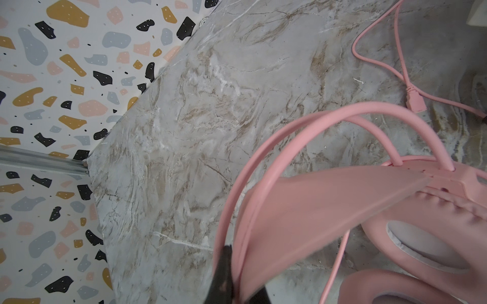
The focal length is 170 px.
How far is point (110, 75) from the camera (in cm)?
45.2
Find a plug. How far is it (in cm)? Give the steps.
Location: (415, 103)
Endpoints: (409, 86), (418, 112)
Size in the image = sqrt((418 - 409)^2 + (112 - 86)^2) = 28 px
True size: about 3.5 cm
Distance = focal length * true size / size in the image = 170 * 3.5 / 28 = 21.2 cm
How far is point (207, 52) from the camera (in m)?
0.421
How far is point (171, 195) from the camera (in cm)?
37.0
